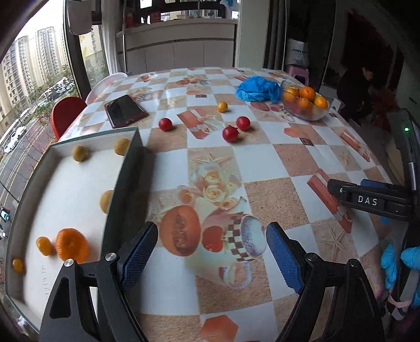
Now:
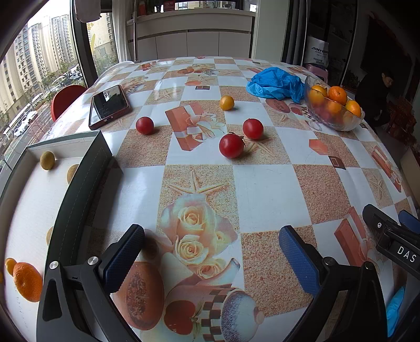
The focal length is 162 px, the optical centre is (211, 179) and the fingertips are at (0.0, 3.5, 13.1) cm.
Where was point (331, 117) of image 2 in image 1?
[302, 111]
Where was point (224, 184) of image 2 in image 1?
[228, 156]
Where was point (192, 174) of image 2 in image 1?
[206, 152]
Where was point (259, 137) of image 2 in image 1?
[248, 129]
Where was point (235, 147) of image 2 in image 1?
[233, 135]
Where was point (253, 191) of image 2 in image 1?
[247, 159]
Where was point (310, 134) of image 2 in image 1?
[285, 124]
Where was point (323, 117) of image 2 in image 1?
[296, 112]
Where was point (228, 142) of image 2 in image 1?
[228, 131]
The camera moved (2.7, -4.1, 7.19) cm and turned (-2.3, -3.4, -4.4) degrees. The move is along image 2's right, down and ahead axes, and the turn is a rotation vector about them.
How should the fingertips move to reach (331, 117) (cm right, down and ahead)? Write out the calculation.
Same point in image 1: (302, 111)
Lens distortion: too large to triangulate
Depth ~ 18.6 cm
Right of the camera ~ 18.6 cm
Down from the camera ~ -9.6 cm
Offset = (right, down, depth) - fingertips = (18.6, -9.6, 18.6) - (0.0, 3.5, 13.1) = (18.6, -13.1, 5.5) cm
Between the fingers? no
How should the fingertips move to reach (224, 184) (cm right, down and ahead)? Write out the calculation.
Same point in image 1: (228, 156)
Lens distortion: small
Without the rotation = (228, 156) rotated by (2.3, 3.4, 4.4) degrees = (240, 151)
Disparity in y = 151 - 184 = -33 px
Pixels from centre = 151 - 179 = -28 px
Depth = (focal length * move down - pixels from centre * move ahead) / disparity = (162 * (-4.1) - (-28) * 7.19) / (-33) = (-664.2 - (-201.32)) / (-33) = -462.88 / (-33) = 14.0 cm
Right of the camera = (x - centre x) * depth / focal length = (224 - 211) * 14.0 / 162 = 1.1 cm
Down from the camera = (y - centre y) * depth / focal length = (184 - 179) * 14.0 / 162 = 0.4 cm
Offset = (right, down, depth) - fingertips = (1.1, 0.4, 14.0) - (0.0, 3.5, 13.1) = (1.1, -3.1, 0.9) cm
Between the fingers? no
